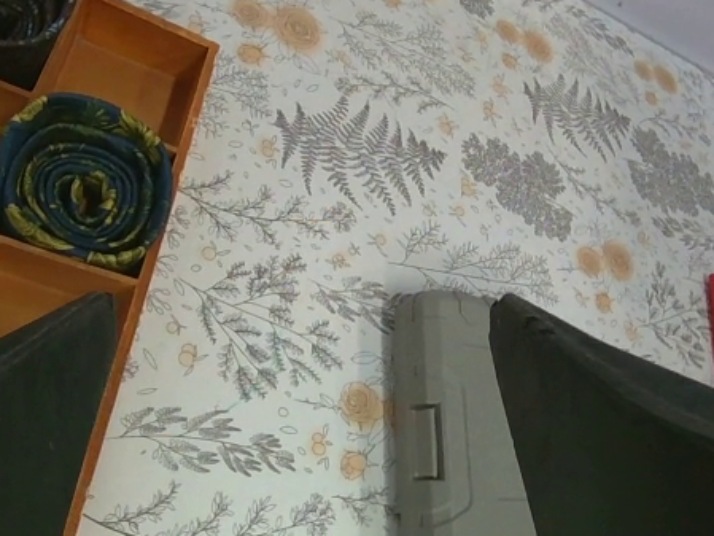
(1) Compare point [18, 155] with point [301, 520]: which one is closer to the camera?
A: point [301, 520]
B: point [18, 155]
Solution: B
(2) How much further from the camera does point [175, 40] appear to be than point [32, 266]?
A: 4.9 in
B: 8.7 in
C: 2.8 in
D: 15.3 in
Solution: C
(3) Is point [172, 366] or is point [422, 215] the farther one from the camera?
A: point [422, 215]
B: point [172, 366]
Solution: A
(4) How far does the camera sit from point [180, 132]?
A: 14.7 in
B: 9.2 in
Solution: A
